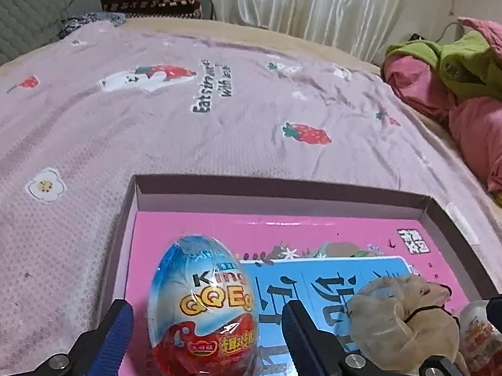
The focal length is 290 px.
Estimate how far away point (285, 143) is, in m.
0.32
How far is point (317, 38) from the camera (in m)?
2.09
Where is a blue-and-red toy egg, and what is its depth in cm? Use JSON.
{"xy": [203, 320], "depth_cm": 10.8}
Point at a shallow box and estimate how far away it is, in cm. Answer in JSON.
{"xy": [261, 186], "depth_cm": 22.2}
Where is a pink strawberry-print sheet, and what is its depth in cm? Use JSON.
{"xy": [30, 122], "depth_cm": 28.0}
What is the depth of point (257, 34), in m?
1.01
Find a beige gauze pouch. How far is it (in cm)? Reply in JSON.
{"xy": [399, 325], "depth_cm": 12.0}
